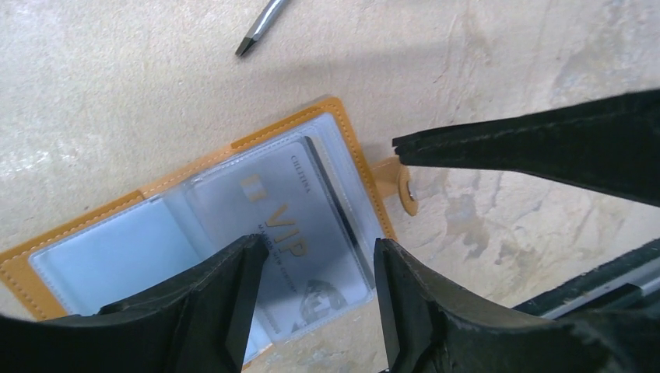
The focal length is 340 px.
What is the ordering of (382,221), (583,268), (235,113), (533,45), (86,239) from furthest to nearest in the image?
(583,268) → (533,45) → (382,221) → (235,113) → (86,239)

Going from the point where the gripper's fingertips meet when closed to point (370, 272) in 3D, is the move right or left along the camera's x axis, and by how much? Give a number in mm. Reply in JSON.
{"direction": "right", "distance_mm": 26}

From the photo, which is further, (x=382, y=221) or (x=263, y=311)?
(x=382, y=221)

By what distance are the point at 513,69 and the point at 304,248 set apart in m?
0.17

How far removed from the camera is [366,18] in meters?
0.17

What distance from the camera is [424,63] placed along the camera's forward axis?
0.620 ft

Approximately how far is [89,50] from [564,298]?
34.7 centimetres

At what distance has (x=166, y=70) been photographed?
0.14m

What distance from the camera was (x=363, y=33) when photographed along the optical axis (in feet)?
0.57

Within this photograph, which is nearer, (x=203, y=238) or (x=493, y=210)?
(x=203, y=238)

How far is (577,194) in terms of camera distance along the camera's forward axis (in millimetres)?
255

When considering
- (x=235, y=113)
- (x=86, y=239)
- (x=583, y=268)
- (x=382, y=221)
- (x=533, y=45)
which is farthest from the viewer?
(x=583, y=268)

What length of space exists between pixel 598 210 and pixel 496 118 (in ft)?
0.45

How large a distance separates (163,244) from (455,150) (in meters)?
0.12

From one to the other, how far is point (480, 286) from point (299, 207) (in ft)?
0.50

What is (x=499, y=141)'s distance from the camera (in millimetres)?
66

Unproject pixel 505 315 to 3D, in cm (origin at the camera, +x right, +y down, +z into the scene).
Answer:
(3.5, 2.6, 6.8)

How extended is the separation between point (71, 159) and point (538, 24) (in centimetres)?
27.1

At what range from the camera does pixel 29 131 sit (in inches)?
5.07

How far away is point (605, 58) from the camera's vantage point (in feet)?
0.80

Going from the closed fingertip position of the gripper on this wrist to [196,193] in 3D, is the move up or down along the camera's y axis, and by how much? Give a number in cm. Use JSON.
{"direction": "up", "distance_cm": 2.3}

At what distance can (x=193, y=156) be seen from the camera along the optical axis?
15.2 cm

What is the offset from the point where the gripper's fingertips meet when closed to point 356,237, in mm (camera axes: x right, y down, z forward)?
(19, 0, 18)

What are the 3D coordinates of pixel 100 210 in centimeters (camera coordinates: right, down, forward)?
(-9.8, 0.9, 13.8)

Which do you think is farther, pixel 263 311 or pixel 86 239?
pixel 263 311

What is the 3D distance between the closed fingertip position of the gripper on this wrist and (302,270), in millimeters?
18

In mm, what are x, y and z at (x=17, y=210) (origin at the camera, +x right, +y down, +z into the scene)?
(-126, 8, 131)
